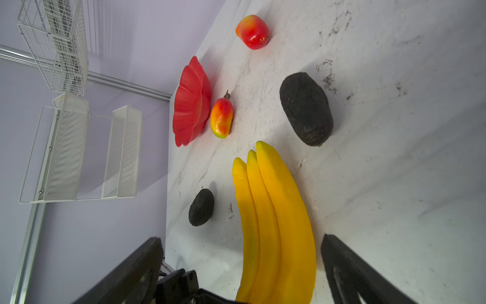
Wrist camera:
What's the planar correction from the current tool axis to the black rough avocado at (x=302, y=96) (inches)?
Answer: right 3.0; up 1.9
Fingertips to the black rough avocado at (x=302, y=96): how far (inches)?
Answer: 6.4
